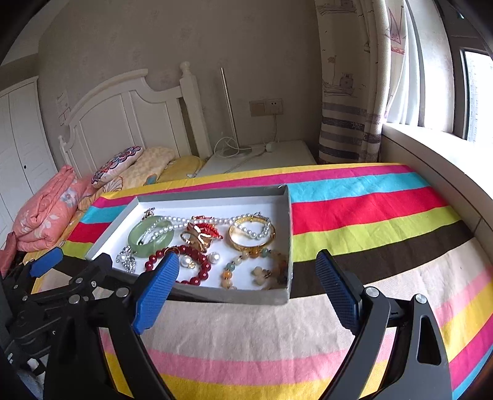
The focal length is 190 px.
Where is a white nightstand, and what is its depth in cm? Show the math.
Location: (293, 153)
Opposite edges: (206, 162), (309, 151)
Span in pixels = √((309 - 206)² + (162 - 151)²) = 104 px
Real span ≈ 50.5 cm
Distance from the camera = focal length × real span / span in pixels = 190 × 50.5 / 104 = 92.3 cm
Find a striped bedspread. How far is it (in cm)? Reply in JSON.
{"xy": [387, 228], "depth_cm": 20.5}
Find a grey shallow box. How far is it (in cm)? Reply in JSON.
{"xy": [271, 200], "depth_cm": 28.9}
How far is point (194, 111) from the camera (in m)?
0.917
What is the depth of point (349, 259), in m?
0.184
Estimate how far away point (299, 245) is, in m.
0.218
